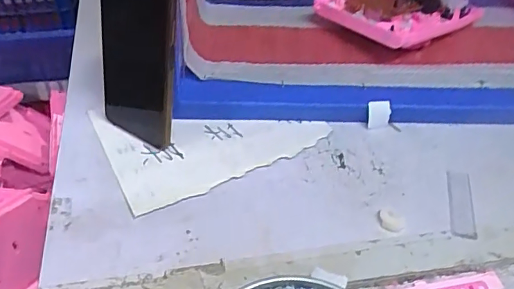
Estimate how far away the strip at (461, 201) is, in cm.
42.1
